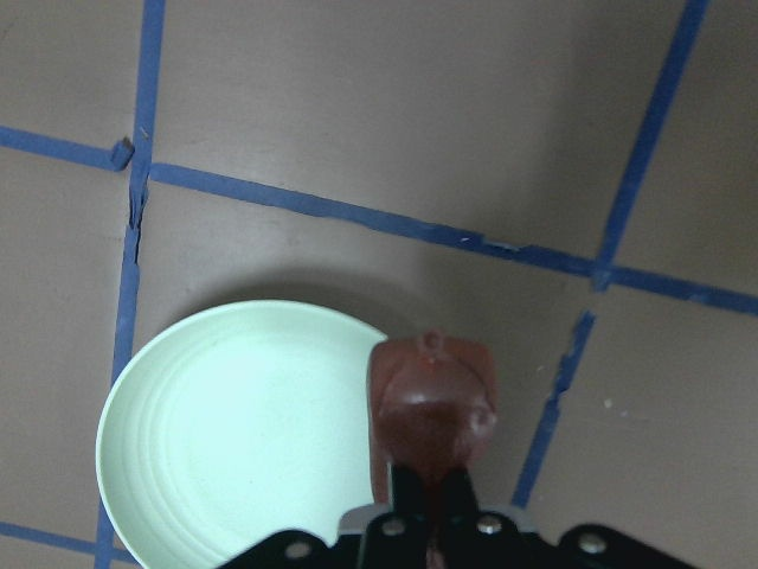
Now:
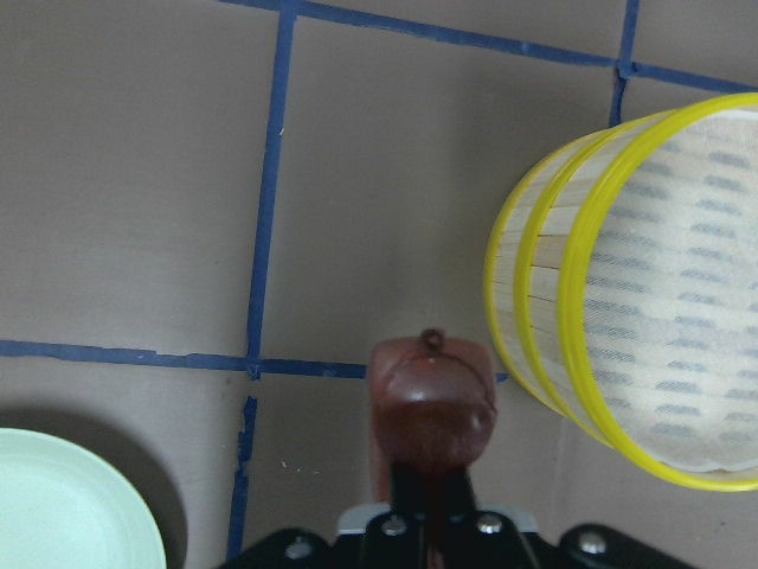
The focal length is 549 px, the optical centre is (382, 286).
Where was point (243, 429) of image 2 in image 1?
[569, 352]
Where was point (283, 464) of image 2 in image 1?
[608, 403]
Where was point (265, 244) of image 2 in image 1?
[661, 108]
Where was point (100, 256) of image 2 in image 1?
[439, 98]
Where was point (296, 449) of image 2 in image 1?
[628, 389]
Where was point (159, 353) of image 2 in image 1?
[488, 239]
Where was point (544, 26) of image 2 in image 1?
out of view
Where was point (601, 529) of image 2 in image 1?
on the gripper
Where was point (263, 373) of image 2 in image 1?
[612, 285]
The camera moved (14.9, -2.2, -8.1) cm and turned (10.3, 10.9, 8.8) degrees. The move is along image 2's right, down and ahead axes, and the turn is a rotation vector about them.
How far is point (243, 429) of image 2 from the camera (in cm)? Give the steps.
In image 1: (569, 352)
Lens distortion: small
Without the rotation = (569, 352) rotated by (-10.3, -10.9, -8.8) degrees = (478, 428)
Parallax in x = 478 - 243 = 235 px
Pixels from centre = 478 - 382 = 96 px
Depth = (focal length * move right - pixels from centre * move ahead) / parallax = (549 * 14.9 - 96 * (-8.1)) / 235 = (8180.1 - (-777.6)) / 235 = 8957.7 / 235 = 38.1 cm
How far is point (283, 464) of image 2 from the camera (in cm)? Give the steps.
In image 1: (608, 403)
Lens distortion: small
Without the rotation = (608, 403) rotated by (-10.3, -10.9, -8.8) degrees = (524, 472)
Parallax in x = 524 - 283 = 241 px
Pixels from centre = 524 - 382 = 142 px
Depth = (focal length * move right - pixels from centre * move ahead) / parallax = (549 * 14.9 - 142 * (-8.1)) / 241 = (8180.1 - (-1150.2)) / 241 = 9330.3 / 241 = 38.7 cm
